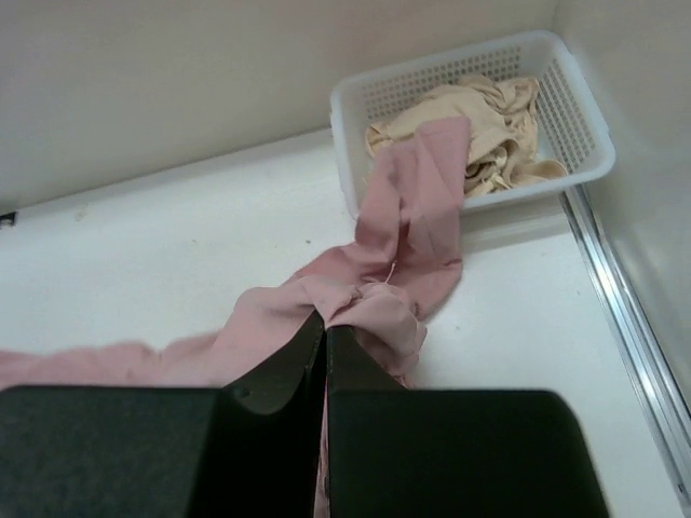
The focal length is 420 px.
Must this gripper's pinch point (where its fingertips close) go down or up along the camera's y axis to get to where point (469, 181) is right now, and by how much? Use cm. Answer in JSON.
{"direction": "up", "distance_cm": 13.1}

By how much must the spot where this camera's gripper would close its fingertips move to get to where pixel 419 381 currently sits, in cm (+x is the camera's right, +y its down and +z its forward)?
(10.6, 14.1, 42.3)

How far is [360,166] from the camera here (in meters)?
0.635

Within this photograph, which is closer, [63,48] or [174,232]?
[63,48]

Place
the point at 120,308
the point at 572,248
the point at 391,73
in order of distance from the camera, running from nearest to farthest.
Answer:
1. the point at 572,248
2. the point at 391,73
3. the point at 120,308

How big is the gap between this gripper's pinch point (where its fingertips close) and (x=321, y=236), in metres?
0.538

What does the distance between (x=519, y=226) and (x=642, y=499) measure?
36.5cm

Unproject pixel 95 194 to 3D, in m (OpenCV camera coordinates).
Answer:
(-0.490, -0.139, 0.820)

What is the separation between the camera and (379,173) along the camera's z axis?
57.0 cm

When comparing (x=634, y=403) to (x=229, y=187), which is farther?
(x=229, y=187)

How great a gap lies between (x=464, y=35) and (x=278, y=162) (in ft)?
1.187

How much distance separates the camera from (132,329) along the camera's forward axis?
0.695 meters

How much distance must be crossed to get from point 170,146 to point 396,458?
81.4cm

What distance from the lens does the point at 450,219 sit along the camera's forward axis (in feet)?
1.783

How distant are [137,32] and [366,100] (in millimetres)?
333

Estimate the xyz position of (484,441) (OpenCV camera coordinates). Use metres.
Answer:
(0.010, 0.013, 0.031)

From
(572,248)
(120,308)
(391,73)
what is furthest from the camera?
(120,308)

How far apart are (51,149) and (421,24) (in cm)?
63.7

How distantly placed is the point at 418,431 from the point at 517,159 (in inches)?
23.68

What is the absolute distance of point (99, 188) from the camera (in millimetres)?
823

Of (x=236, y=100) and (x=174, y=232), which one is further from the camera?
(x=174, y=232)

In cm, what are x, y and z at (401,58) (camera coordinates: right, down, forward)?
(8.4, -31.6, 64.2)

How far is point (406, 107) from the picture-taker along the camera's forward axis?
0.688 metres

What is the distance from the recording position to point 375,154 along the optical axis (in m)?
0.620

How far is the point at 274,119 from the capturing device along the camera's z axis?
72.2 centimetres

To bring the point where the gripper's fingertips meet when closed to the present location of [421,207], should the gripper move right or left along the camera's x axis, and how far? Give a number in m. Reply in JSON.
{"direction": "right", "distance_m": 0.103}

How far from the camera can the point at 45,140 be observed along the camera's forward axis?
693 millimetres
